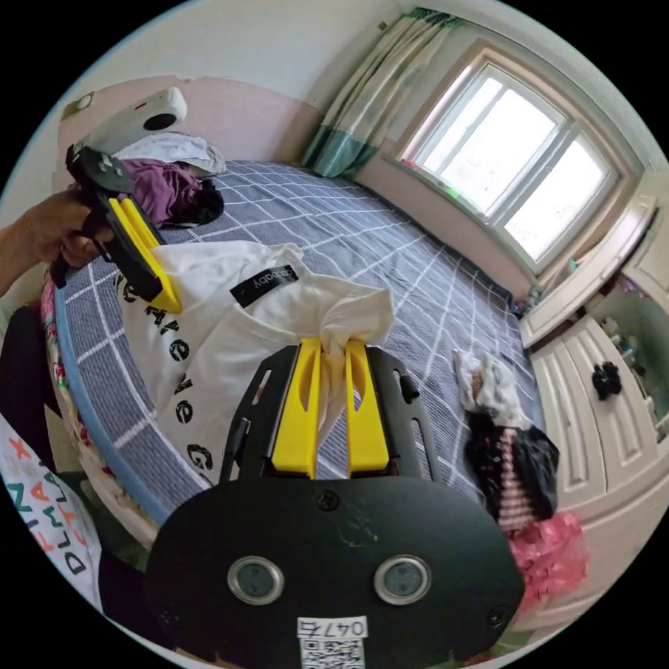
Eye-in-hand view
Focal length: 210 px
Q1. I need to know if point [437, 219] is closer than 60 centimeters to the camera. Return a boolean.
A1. false

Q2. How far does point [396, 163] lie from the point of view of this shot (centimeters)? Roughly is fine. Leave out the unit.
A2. 130

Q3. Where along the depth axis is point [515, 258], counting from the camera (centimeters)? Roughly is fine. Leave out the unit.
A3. 122

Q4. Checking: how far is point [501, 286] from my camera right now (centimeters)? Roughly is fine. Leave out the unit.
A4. 138

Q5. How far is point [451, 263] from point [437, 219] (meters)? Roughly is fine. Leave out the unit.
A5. 0.40

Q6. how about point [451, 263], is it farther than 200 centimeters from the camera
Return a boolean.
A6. false

